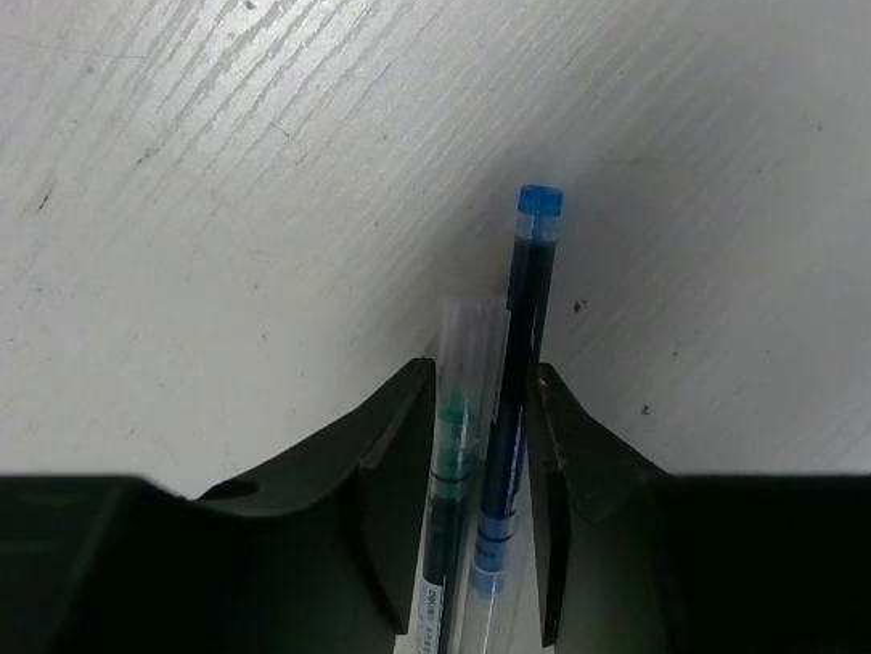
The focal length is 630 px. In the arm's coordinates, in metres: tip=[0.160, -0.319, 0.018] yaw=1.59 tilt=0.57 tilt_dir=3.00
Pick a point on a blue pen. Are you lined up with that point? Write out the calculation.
Blue pen: at (540, 201)
Spot straight below the gripper: (478, 368)
Gap right in the image ≈ 0.015 m
Gap up in the image ≈ 0.041 m
Image right, in the arm's axes = (cos(yaw), sin(yaw)) = (cos(1.59), sin(1.59)) = (-0.019, 1.000)
Image up, in the arm's axes = (-sin(yaw), cos(yaw)) = (-1.000, -0.019)
Move = gap right · image right + gap up · image up = 0.015 · (-0.019, 1.000) + 0.041 · (-1.000, -0.019) = (-0.041, 0.014) m
New position = tip + move = (0.160, -0.319) + (-0.041, 0.014) = (0.119, -0.305) m
Distance to move = √((-0.041)² + 0.014²) = 0.043 m
Lined up (within 0.02 m)? 0.043 ≥ 0.02, so no
